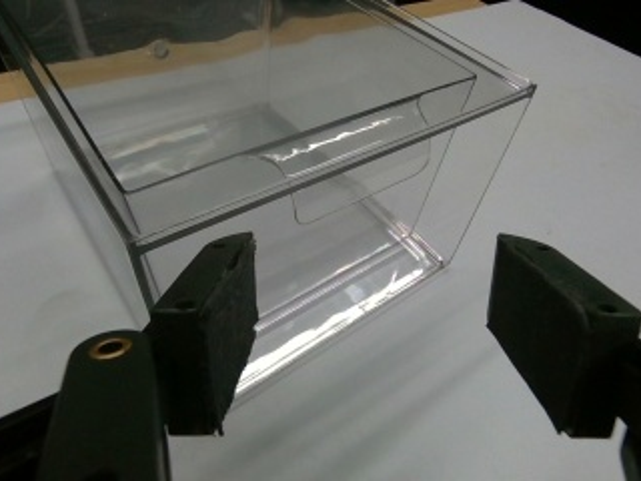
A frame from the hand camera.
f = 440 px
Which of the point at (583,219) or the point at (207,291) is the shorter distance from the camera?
point at (207,291)
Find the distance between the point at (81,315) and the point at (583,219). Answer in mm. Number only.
348
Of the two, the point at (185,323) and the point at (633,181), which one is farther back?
point at (633,181)
